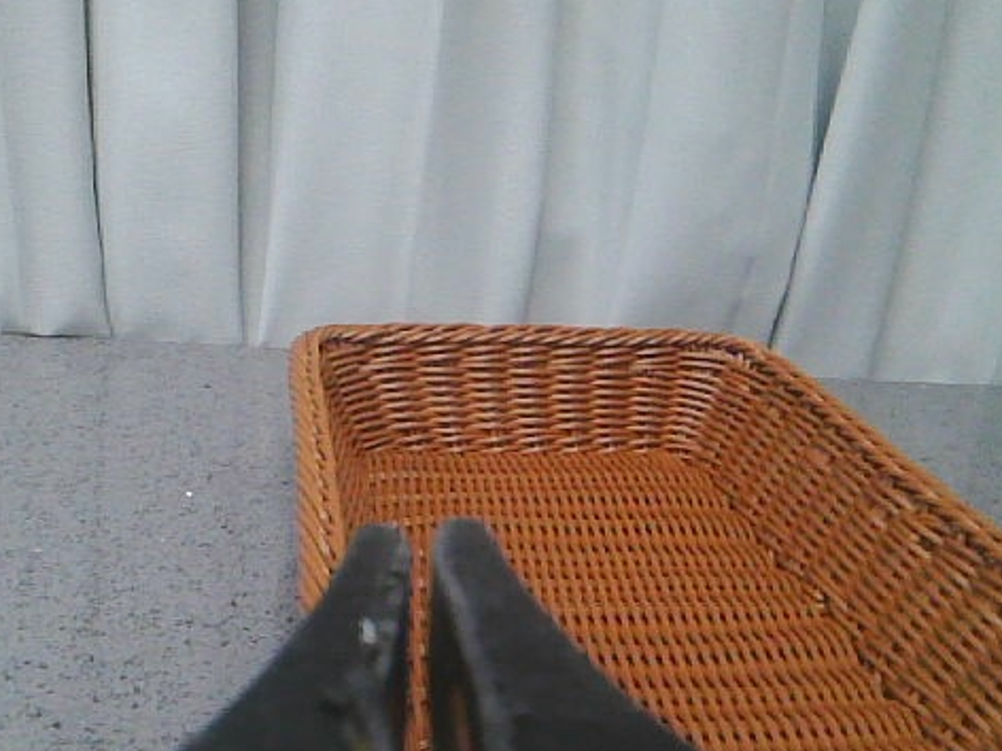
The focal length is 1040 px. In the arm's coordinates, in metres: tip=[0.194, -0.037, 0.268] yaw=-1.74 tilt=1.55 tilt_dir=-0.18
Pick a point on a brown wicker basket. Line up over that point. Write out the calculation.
Brown wicker basket: pixel (767, 573)
Spot straight below the gripper: below the picture
Error right in the picture ≈ 0.168 m
Error up in the picture ≈ 0.266 m
Picture right, in the arm's axes = (cos(yaw), sin(yaw)) = (cos(-1.74), sin(-1.74)) = (-0.168, -0.986)
Picture up, in the arm's axes = (-sin(yaw), cos(yaw)) = (0.986, -0.168)
Move = error right × picture right + error up × picture up = 0.168 × (-0.168, -0.986) + 0.266 × (0.986, -0.168) = (0.234, -0.210) m
Target = tip + move = (0.194, -0.037) + (0.234, -0.210) = (0.428, -0.247) m
Length of the move = √(0.234² + (-0.210)²) = 0.314 m
Already lined up (within 0.02 m)? 0.314 ≥ 0.02, so no
